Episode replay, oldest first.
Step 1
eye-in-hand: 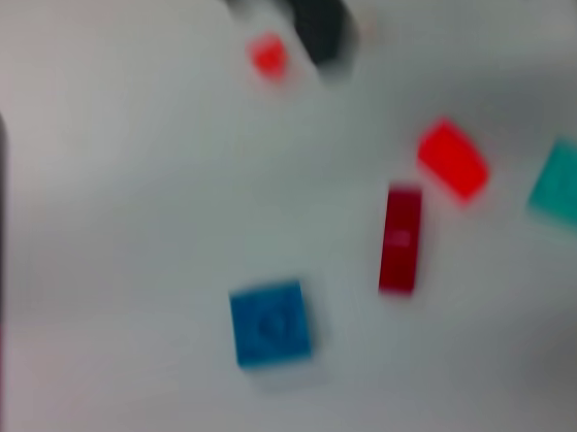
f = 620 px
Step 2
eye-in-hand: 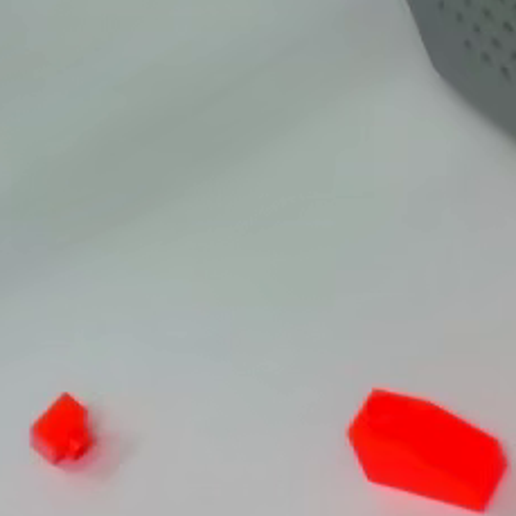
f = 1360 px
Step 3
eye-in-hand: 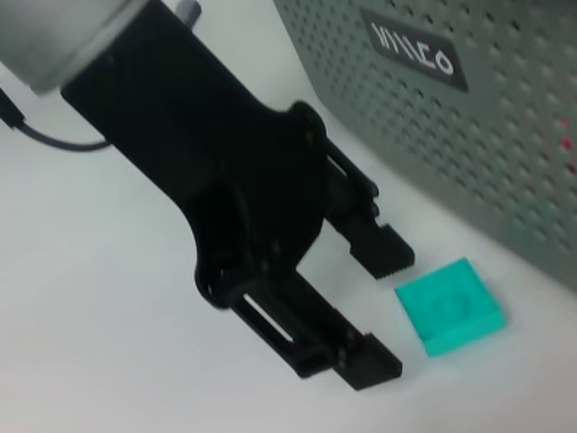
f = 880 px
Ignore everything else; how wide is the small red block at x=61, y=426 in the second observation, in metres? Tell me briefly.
That'd be about 0.018m.

